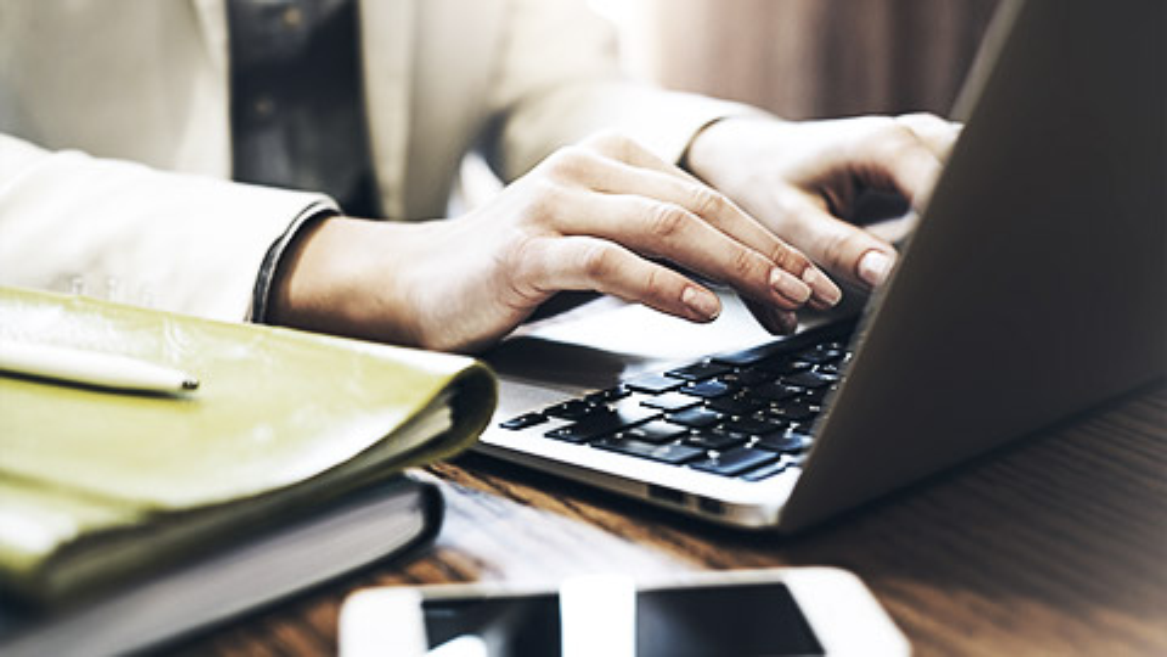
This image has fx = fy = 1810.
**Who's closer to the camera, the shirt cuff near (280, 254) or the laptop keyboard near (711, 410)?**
The laptop keyboard is closer.

